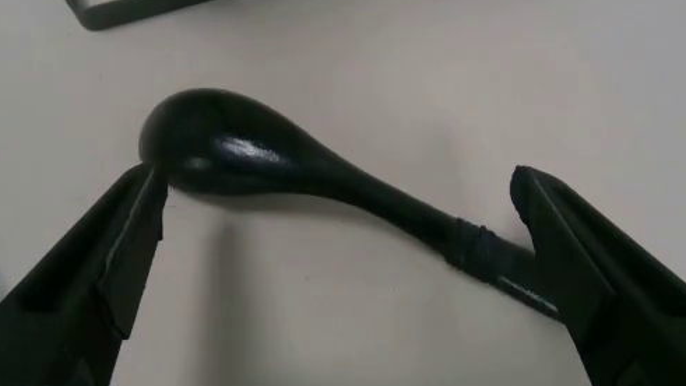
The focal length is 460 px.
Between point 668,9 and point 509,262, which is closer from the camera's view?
point 509,262

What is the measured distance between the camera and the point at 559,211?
0.336ft

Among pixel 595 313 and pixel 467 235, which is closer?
pixel 595 313

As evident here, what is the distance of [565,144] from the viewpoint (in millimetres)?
155

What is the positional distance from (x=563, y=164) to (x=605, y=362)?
0.263 ft

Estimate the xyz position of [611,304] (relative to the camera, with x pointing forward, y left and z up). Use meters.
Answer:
(0.084, -0.047, -0.020)

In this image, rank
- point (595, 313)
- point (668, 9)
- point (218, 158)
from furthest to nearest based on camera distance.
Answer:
point (668, 9) > point (218, 158) > point (595, 313)

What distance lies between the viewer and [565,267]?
0.10 m

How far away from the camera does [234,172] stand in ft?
0.43

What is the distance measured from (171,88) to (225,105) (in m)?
0.03

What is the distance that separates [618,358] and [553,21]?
13.5 cm

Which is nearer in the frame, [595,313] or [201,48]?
[595,313]

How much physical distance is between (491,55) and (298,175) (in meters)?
0.09

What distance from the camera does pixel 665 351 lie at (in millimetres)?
73

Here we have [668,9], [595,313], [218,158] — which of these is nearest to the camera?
[595,313]

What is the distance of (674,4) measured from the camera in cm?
18.8

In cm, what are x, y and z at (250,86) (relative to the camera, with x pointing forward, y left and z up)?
(14.8, 3.1, 3.5)

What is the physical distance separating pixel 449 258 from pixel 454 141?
0.04 meters

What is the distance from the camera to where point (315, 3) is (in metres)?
0.16

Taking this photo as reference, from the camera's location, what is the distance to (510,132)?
154 millimetres

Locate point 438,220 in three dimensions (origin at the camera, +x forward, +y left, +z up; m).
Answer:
(0.133, -0.027, -0.008)

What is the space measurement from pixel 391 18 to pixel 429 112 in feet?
0.13

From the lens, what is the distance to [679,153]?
0.16 meters
